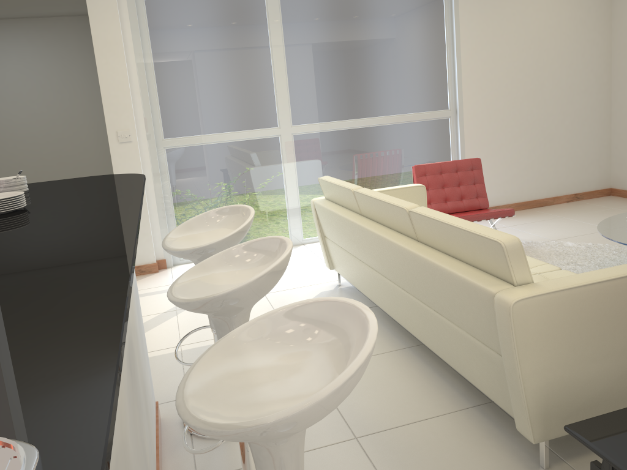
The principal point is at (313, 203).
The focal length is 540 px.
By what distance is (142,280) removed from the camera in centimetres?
508

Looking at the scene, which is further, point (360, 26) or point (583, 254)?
point (360, 26)

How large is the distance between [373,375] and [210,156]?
3179 mm

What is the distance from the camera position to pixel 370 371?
298 centimetres

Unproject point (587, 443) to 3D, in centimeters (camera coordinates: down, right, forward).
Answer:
(71, 81, 160)

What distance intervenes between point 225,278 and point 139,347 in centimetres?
56

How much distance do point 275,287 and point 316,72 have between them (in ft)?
7.74

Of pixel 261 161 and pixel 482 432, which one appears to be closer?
pixel 482 432

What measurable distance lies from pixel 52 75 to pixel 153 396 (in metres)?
7.43

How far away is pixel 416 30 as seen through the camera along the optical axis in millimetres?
5872

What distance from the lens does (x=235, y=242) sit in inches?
95.9

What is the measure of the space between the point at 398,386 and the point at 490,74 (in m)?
4.38

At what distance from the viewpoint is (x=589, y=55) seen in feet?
21.2

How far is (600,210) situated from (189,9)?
494cm

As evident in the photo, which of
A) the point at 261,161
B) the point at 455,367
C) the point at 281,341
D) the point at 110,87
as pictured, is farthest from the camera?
the point at 261,161

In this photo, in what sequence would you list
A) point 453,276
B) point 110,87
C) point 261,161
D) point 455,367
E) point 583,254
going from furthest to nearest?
point 261,161, point 110,87, point 583,254, point 455,367, point 453,276

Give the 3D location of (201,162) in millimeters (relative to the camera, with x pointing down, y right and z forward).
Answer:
(-406, -1126, 5432)

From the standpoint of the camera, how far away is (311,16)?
5.53m

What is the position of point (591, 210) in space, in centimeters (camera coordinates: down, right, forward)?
(8, 317, 618)

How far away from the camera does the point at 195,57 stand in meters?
5.27

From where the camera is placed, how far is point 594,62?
6.50 meters

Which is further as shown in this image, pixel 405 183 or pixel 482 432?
pixel 405 183

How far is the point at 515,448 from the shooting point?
7.35ft
